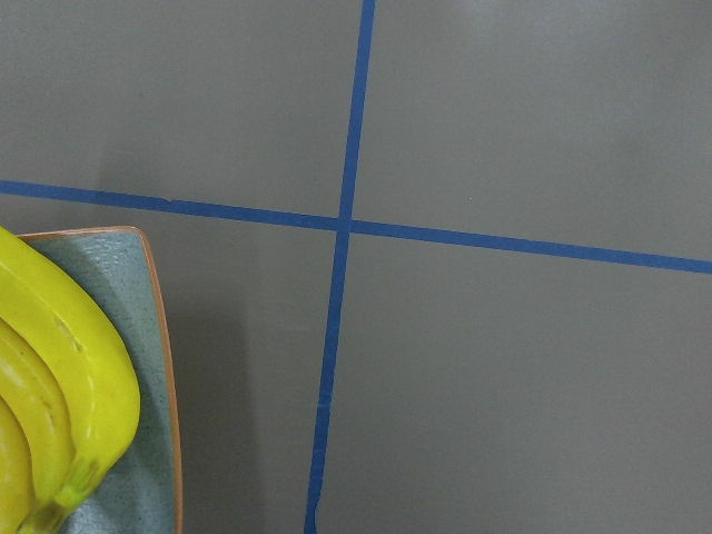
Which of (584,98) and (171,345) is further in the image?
(584,98)

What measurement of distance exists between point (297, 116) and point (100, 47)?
161mm

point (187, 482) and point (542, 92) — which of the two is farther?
point (542, 92)

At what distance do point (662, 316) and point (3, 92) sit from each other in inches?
21.36

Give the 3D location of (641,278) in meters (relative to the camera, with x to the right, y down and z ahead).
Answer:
(0.227, 0.008, 0.411)

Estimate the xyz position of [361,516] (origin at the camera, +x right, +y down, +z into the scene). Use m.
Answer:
(0.004, 0.187, 0.390)

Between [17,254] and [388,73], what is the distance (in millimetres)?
289

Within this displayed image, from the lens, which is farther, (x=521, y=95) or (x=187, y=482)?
(x=521, y=95)

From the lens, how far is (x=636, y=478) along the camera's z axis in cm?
40.2

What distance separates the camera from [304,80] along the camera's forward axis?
40.6cm

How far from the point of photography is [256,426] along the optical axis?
1.279 feet

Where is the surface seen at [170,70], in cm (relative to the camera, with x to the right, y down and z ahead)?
(-14.4, -15.4, 40.1)

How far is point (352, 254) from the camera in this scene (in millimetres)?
401

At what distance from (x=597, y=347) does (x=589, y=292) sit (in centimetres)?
4.4

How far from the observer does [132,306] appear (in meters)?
0.34

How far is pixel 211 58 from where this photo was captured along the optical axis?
403mm

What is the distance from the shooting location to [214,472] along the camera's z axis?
386 mm

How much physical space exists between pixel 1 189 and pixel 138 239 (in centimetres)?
15.2

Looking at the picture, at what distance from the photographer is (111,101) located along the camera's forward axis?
15.65 inches

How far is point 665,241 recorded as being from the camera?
1.356 feet

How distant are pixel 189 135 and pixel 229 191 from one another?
0.177 feet
